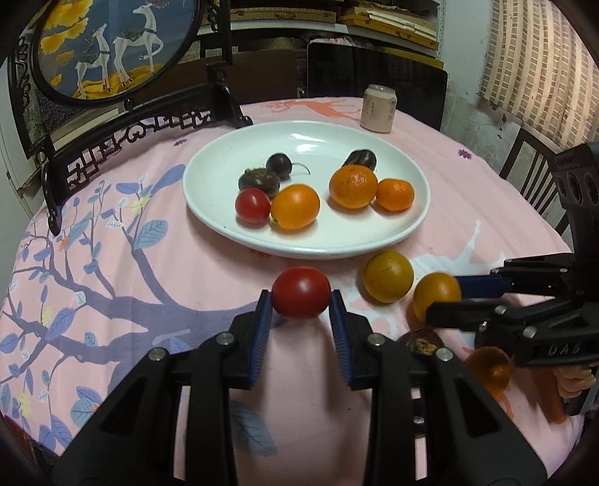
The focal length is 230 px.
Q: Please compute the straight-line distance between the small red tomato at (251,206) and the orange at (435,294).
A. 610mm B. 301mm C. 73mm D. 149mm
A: D
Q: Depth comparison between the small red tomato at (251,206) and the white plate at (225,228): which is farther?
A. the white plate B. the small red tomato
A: B
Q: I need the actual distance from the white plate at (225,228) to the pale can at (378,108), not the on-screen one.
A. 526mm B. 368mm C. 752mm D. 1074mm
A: B
